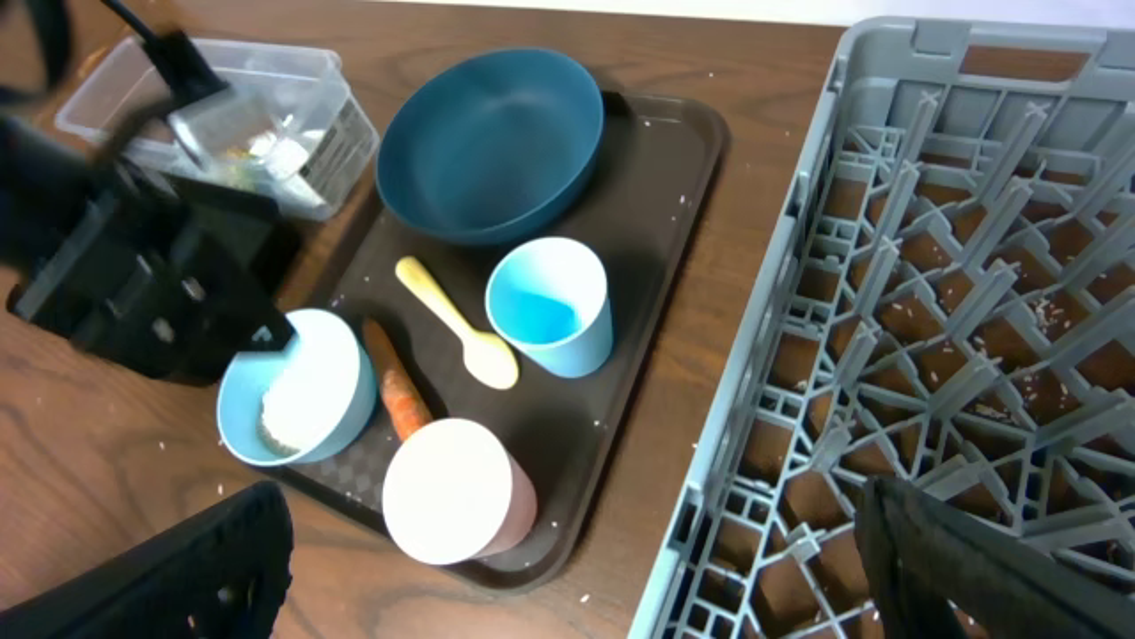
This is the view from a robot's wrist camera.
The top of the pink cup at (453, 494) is 4 in above the work surface.
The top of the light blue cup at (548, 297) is 3 in above the work surface.
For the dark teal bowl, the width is 8 in.
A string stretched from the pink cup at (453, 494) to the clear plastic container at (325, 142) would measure 14 in.
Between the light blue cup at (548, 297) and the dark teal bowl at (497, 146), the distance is 8 in.
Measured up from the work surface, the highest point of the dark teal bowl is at 2 in.
